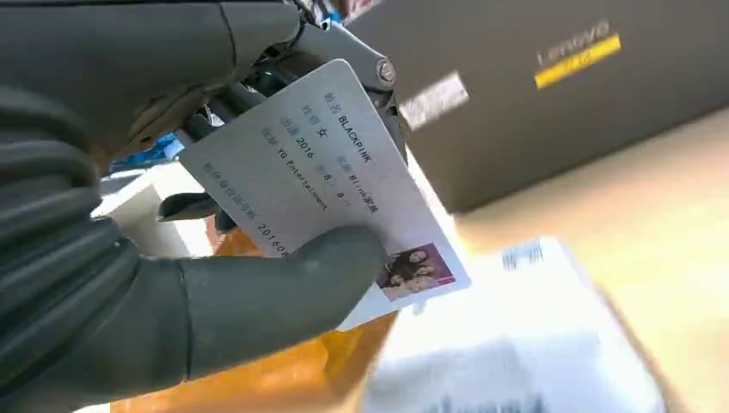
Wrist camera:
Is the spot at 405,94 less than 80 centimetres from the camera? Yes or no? yes
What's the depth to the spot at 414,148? 41.3 centimetres
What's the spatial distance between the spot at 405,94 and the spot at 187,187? 39.8 centimetres
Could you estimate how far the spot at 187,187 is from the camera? 60.1 centimetres
